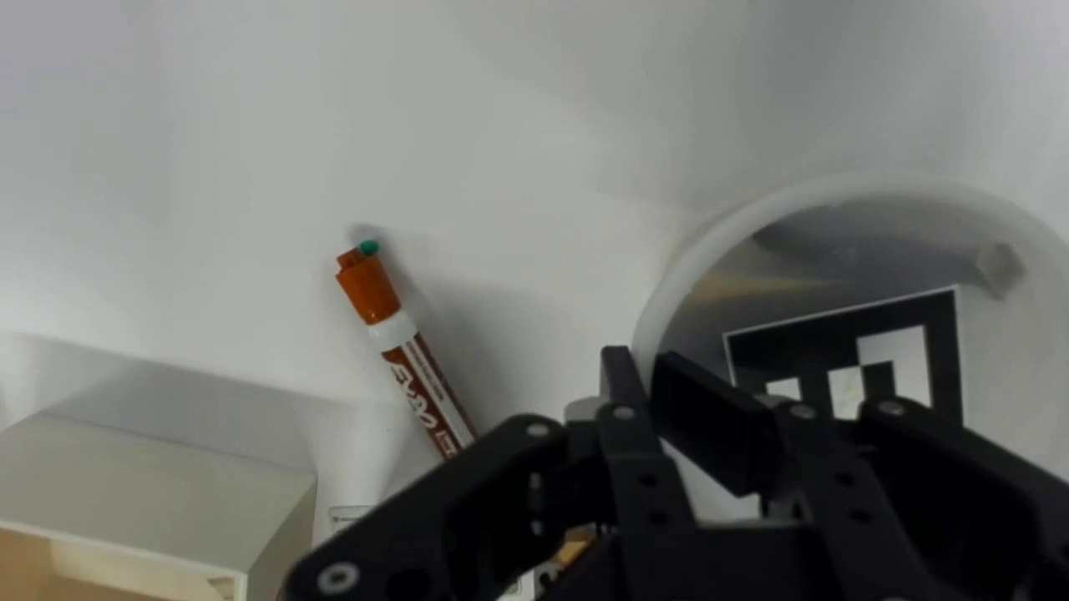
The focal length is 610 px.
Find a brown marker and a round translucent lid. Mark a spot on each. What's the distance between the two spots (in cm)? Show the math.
Brown marker: at (426, 391), depth ~ 24.6 cm
Round translucent lid: at (896, 181), depth ~ 21.9 cm
Offset in the image plane ~ 19.0 cm
Depth offset = 24.6 - 21.9 = 2.7 cm
Straight-line distance = sqrt(offset in the image plane**2 + depth offset**2) = sqrt(19.0**2 + 2.7**2) = 19.2 cm
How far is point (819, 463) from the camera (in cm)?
10.1
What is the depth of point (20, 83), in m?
0.229
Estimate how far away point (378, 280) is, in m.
0.236
